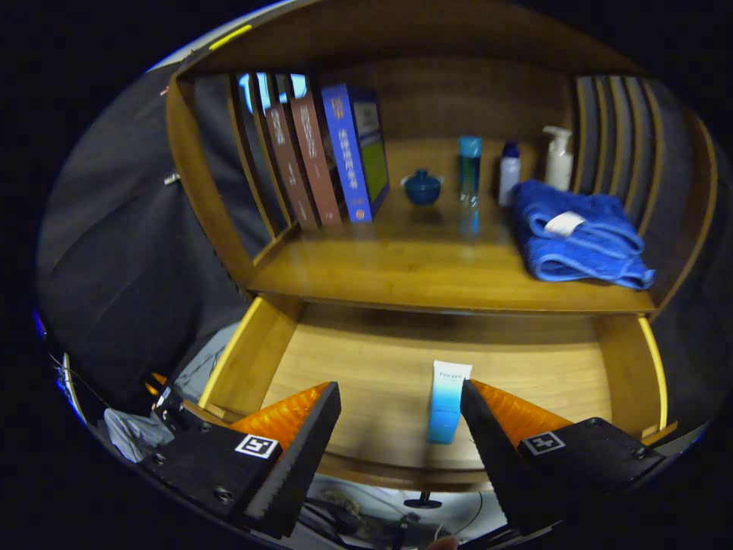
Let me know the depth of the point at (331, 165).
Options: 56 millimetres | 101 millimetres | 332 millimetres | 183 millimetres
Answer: 332 millimetres
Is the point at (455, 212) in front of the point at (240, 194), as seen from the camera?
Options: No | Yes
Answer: Yes
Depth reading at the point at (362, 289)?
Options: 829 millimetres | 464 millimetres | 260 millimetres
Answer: 260 millimetres
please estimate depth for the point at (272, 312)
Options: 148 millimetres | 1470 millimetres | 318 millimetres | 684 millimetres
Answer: 318 millimetres
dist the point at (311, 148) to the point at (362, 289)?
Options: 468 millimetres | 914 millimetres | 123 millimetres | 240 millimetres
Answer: 240 millimetres
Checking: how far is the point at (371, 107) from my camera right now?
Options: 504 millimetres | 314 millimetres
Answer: 314 millimetres
